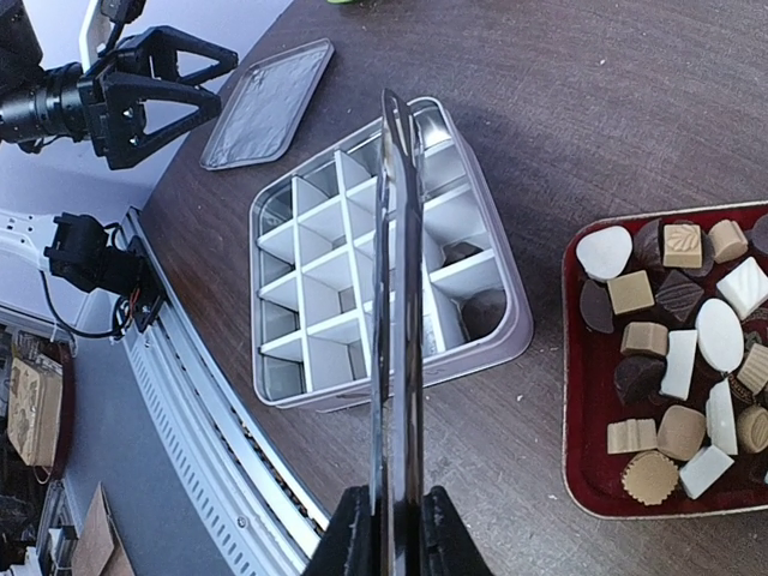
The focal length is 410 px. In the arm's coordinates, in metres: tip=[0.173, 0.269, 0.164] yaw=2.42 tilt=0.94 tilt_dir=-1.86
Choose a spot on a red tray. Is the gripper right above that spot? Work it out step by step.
Red tray: at (593, 407)
Spot straight below the gripper: (526, 466)
Error right in the image ≈ 0.043 m
Error up in the image ≈ 0.030 m
Image right, in the arm's axes = (cos(yaw), sin(yaw)) = (cos(2.42), sin(2.42)) = (-0.751, 0.661)
Image up, in the arm's axes = (-sin(yaw), cos(yaw)) = (-0.661, -0.751)
Move = error right × image right + error up × image up = 0.043 × (-0.751, 0.661) + 0.030 × (-0.661, -0.751) = (-0.052, 0.006) m
Target = tip + move = (0.173, 0.269) + (-0.052, 0.006) = (0.121, 0.275) m
Length of the move = √((-0.052)² + 0.006²) = 0.052 m
Lined up (within 0.02 m)? 0.052 ≥ 0.02, so no
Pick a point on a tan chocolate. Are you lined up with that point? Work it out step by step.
Tan chocolate: at (681, 237)
Spot straight below the gripper: (526, 466)
Error right in the image ≈ 0.109 m
Error up in the image ≈ 0.105 m
Image right, in the arm's axes = (cos(yaw), sin(yaw)) = (cos(2.42), sin(2.42)) = (-0.751, 0.661)
Image up, in the arm's axes = (-sin(yaw), cos(yaw)) = (-0.661, -0.751)
Move = error right × image right + error up × image up = 0.109 × (-0.751, 0.661) + 0.105 × (-0.661, -0.751) = (-0.151, -0.007) m
Target = tip + move = (0.173, 0.269) + (-0.151, -0.007) = (0.022, 0.262) m
Length of the move = √((-0.151)² + (-0.007)²) = 0.151 m
Lined up (within 0.02 m)? 0.151 ≥ 0.02, so no
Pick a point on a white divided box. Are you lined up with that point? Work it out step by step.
White divided box: at (313, 222)
Spot straight below the gripper: (526, 466)
Error right in the image ≈ -0.128 m
Error up in the image ≈ 0.179 m
Image right, in the arm's axes = (cos(yaw), sin(yaw)) = (cos(2.42), sin(2.42)) = (-0.751, 0.661)
Image up, in the arm's axes = (-sin(yaw), cos(yaw)) = (-0.661, -0.751)
Move = error right × image right + error up × image up = -0.128 × (-0.751, 0.661) + 0.179 × (-0.661, -0.751) = (-0.022, -0.219) m
Target = tip + move = (0.173, 0.269) + (-0.022, -0.219) = (0.151, 0.050) m
Length of the move = √((-0.022)² + (-0.219)²) = 0.220 m
Lined up (within 0.02 m)? 0.220 ≥ 0.02, so no
